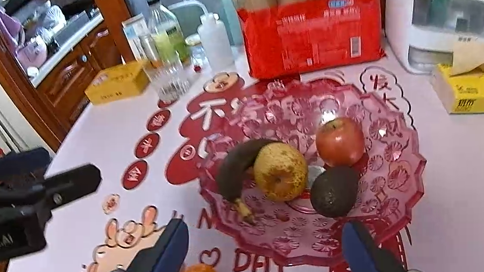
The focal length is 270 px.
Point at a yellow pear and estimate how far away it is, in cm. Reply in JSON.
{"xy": [280, 172], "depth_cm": 30.9}
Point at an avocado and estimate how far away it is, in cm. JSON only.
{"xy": [334, 192], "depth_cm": 29.2}
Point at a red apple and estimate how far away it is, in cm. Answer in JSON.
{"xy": [340, 141], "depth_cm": 33.0}
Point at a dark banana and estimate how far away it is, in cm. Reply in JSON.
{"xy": [235, 163], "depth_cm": 32.8}
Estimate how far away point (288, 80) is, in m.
0.53
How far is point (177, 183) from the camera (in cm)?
40.8
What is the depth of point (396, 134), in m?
0.33
